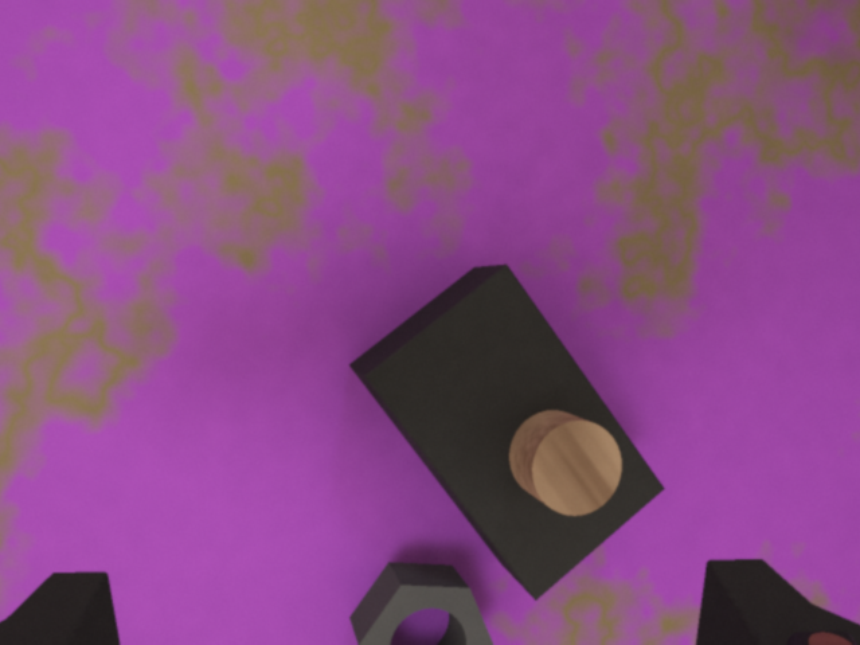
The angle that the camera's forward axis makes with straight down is 14 degrees.
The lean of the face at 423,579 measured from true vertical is 1 degree.
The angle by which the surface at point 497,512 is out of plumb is 90 degrees.
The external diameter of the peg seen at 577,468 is 2 cm.
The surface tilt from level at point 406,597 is 0 degrees.
